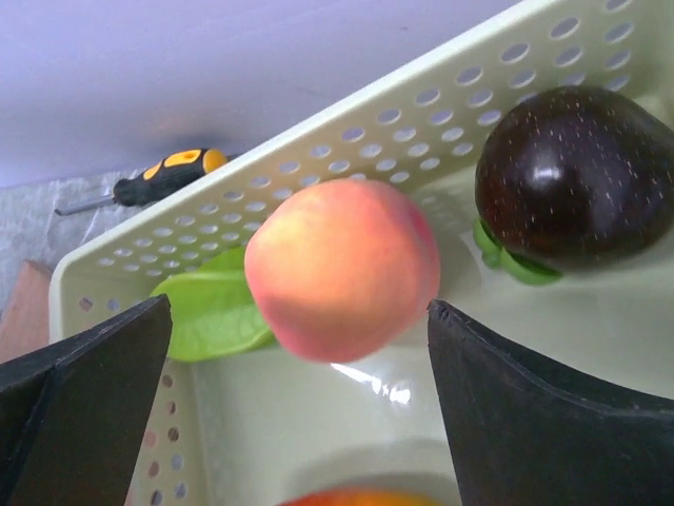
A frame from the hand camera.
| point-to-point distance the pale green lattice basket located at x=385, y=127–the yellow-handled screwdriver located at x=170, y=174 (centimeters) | 16.8 |
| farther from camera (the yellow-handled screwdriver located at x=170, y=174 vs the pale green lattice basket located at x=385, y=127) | yellow-handled screwdriver |
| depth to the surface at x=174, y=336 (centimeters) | 23.4 |
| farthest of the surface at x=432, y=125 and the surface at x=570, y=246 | surface at x=432, y=125 |
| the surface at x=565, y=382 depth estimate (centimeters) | 8.2 |
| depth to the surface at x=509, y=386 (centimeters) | 8.8 |
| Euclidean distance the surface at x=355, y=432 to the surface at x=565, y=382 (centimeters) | 15.7 |
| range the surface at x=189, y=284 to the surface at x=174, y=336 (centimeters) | 3.5 |
